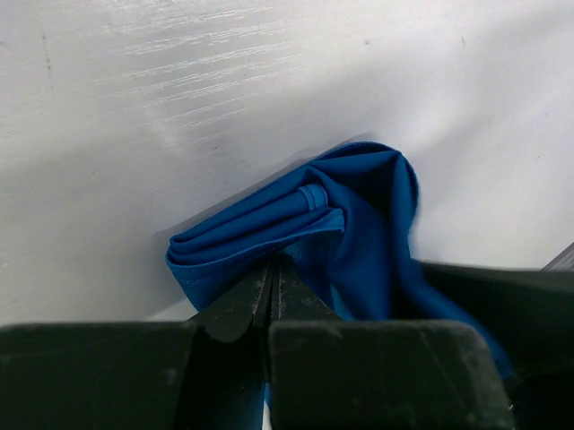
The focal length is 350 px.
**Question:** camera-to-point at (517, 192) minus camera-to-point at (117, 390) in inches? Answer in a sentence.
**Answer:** The distance from the camera to the point at (517, 192) minus the distance to the point at (117, 390) comes out to 10.2 inches.

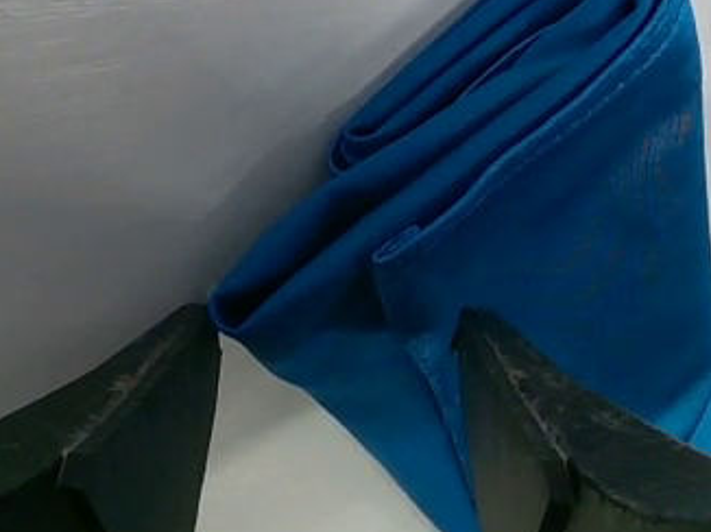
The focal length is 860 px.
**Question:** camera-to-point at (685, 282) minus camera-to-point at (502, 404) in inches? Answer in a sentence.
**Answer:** The distance from the camera to the point at (685, 282) minus the distance to the point at (502, 404) comes out to 4.4 inches.

